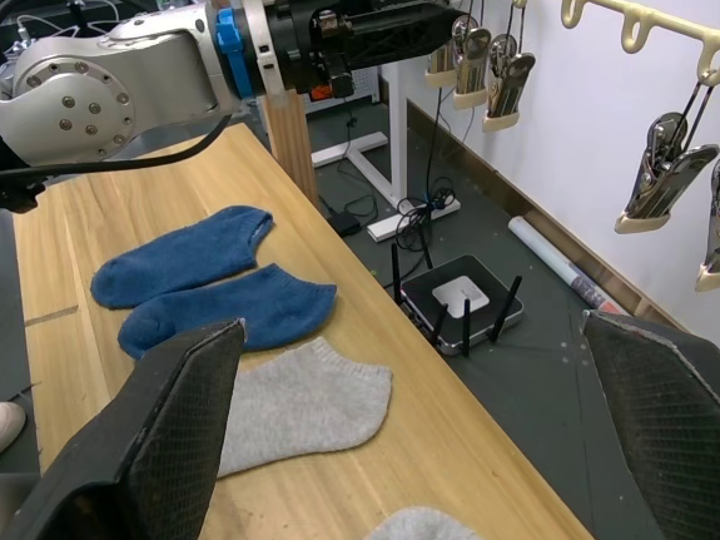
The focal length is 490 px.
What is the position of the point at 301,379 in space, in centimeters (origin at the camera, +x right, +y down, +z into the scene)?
(-4.2, 7.8, 35.0)

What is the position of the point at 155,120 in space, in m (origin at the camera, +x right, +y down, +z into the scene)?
(-0.107, -0.078, 0.258)

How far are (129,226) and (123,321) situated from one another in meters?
0.135

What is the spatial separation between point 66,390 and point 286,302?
17.8cm

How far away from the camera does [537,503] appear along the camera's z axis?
285 mm

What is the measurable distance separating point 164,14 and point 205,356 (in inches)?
9.18

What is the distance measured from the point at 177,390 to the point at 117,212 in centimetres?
52.1

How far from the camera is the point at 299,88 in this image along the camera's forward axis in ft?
0.891

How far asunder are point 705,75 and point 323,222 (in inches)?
14.27

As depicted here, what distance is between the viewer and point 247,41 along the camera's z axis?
248mm

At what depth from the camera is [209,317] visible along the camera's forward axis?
0.404 m

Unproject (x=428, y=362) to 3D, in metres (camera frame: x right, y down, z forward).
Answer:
(0.051, 0.069, 0.360)

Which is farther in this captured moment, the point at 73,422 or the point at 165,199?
the point at 165,199

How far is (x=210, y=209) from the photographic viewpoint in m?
0.520

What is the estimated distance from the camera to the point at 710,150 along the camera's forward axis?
0.688 ft

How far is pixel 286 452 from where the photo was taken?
0.314 meters

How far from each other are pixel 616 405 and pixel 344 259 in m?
0.365

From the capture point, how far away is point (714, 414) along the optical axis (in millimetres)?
64

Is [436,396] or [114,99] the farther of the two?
[436,396]

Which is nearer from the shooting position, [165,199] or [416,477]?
[416,477]

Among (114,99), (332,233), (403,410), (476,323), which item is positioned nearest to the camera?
(114,99)

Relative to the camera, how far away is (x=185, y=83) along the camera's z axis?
25.5 centimetres

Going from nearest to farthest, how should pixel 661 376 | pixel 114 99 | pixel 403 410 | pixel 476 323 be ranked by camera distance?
pixel 661 376, pixel 114 99, pixel 403 410, pixel 476 323
